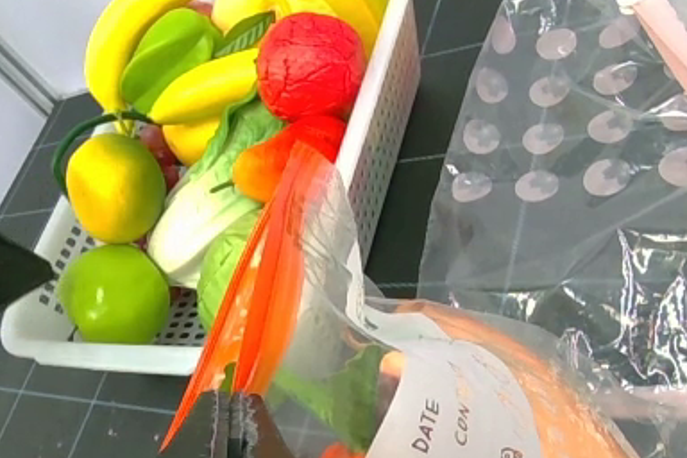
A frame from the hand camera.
How far is the bag @ (451,424) located from the wrinkled red fruit @ (313,58)?
roughly 31.2 centimetres
is the wrinkled red fruit @ (313,58) thinner than 10 centimetres across
Reply YES or NO.
YES
